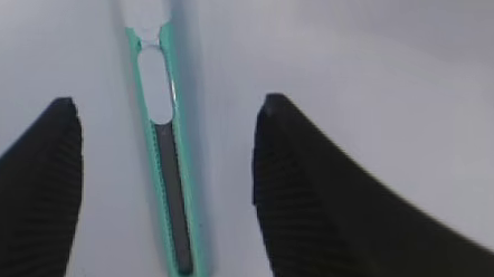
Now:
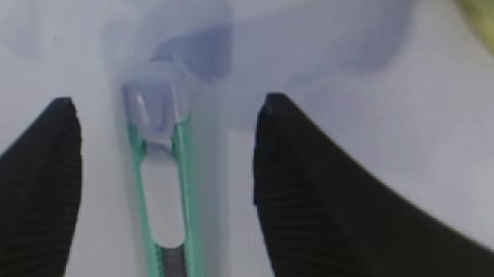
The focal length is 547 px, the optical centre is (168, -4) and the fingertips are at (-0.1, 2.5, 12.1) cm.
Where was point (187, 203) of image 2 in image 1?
[173, 87]
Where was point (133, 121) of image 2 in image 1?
[129, 25]
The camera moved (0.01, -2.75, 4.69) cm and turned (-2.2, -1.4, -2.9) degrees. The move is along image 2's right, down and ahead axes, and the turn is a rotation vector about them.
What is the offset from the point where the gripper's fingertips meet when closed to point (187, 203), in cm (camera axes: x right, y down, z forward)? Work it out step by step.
In image 1: (173, 87)
Lens distortion: small
With the camera's turn undone = (173, 87) rotated by (2.2, 1.4, 2.9) degrees = (182, 66)
Parallax in y = 66 - 203 = -137 px
Pixels from centre = 66 - (-4) = 70 px
Depth = (focal length * move down - pixels from centre * move ahead) / parallax = (547 * (-2.75) - 70 * 4.69) / (-137) = (-1504.25 - 328.3) / (-137) = -1832.55 / (-137) = 13.4 cm
Right of the camera = (x - centre x) * depth / focal length = (187 - 168) * 13.4 / 547 = 0.5 cm
Down from the camera = (y - centre y) * depth / focal length = (203 - (-4)) * 13.4 / 547 = 5.1 cm
From the fingertips = (right, down, depth) - fingertips = (0.5, 5.1, 13.4) - (-0.1, 2.5, 12.1) = (0.6, 2.6, 1.3) cm
Between the fingers? no
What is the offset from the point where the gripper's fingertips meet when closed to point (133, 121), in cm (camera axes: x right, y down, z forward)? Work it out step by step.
In image 1: (129, 25)
Lens distortion: small
With the camera's turn undone = (129, 25) rotated by (2.2, 1.4, 2.9) degrees = (142, 2)
Parallax in y = 2 - 121 = -119 px
Pixels from centre = 2 - (-4) = 6 px
Depth = (focal length * move down - pixels from centre * move ahead) / parallax = (547 * (-2.75) - 6 * 4.69) / (-119) = (-1504.25 - 28.14) / (-119) = -1532.39 / (-119) = 12.9 cm
Right of the camera = (x - centre x) * depth / focal length = (133 - 168) * 12.9 / 547 = -0.8 cm
Down from the camera = (y - centre y) * depth / focal length = (121 - (-4)) * 12.9 / 547 = 2.9 cm
From the fingertips = (right, down, depth) - fingertips = (-0.8, 2.9, 12.9) - (-0.1, 2.5, 12.1) = (-0.7, 0.4, 0.8) cm
Between the fingers? maybe
